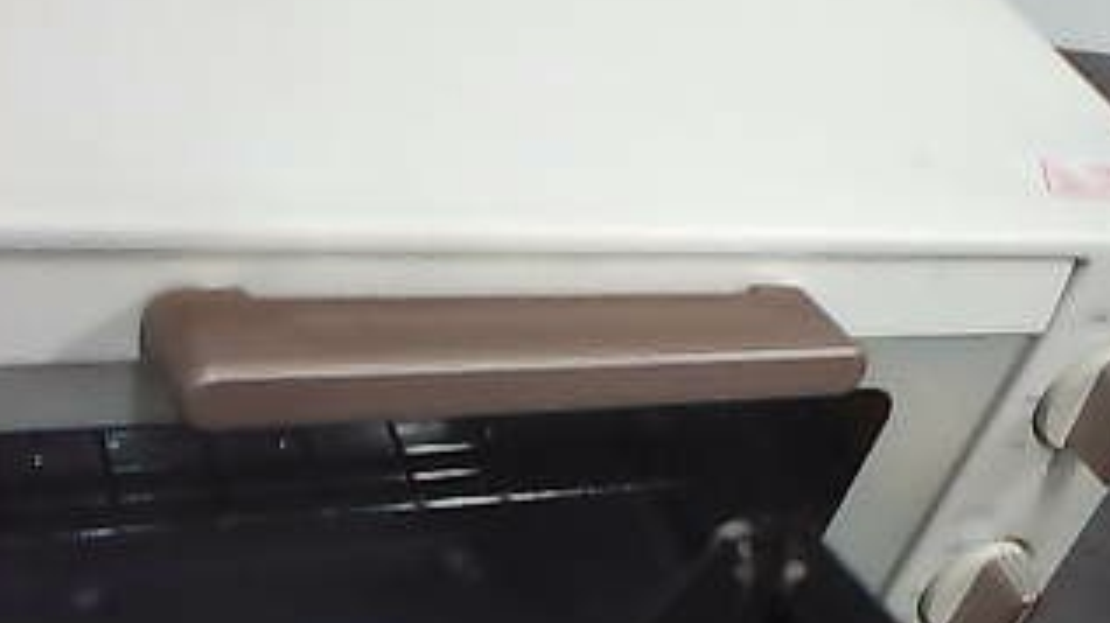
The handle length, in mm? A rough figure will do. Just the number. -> 132
